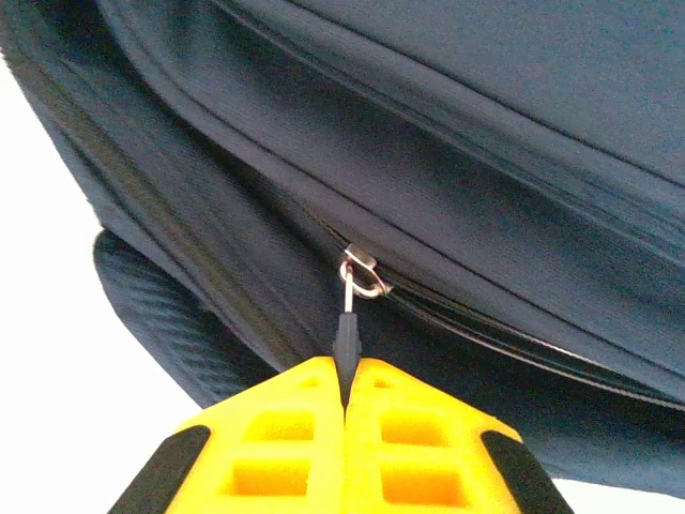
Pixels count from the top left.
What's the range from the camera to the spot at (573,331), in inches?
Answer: 3.2
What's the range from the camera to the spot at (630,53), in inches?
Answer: 2.8
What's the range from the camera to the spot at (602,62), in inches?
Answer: 2.8
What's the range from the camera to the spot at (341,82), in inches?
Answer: 3.1
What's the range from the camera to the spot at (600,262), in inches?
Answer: 3.1
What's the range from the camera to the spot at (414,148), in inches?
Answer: 3.2
